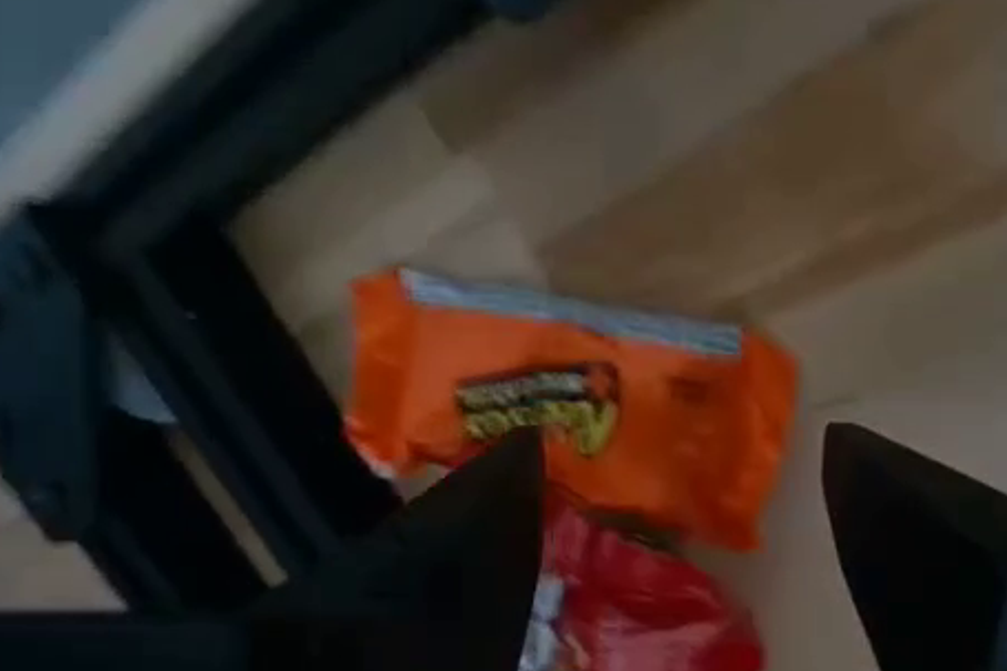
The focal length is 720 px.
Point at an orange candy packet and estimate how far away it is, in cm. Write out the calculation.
Position in the image: (656, 395)
Edges: (356, 357), (784, 448)
Span in the image = √((784 - 356)² + (448 - 357)²) = 438 px
Real span ≈ 8.3 cm
Distance from the camera = focal length · real span / span in the image = 720 · 8.3 / 438 = 13.6 cm
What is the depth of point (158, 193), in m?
0.13
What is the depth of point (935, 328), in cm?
11.6
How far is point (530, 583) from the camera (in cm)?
9.4
